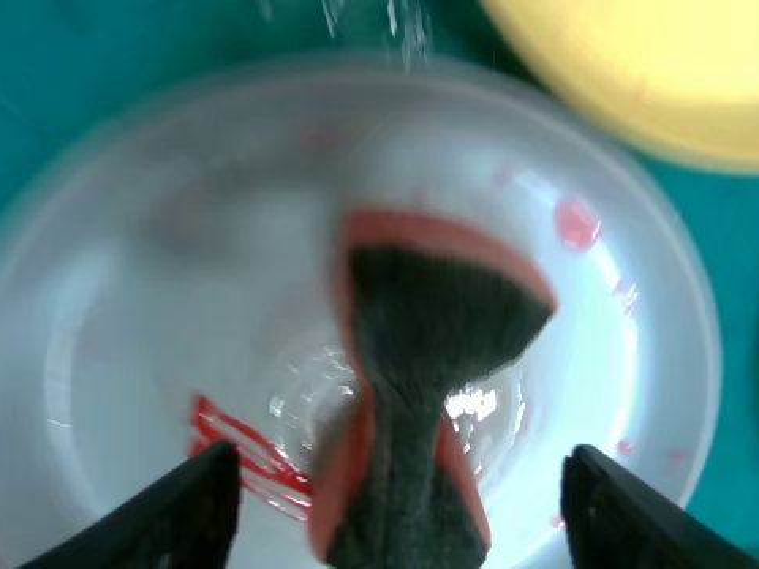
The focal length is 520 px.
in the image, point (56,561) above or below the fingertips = below
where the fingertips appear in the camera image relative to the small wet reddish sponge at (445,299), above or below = below
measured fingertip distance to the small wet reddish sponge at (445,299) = 4 cm
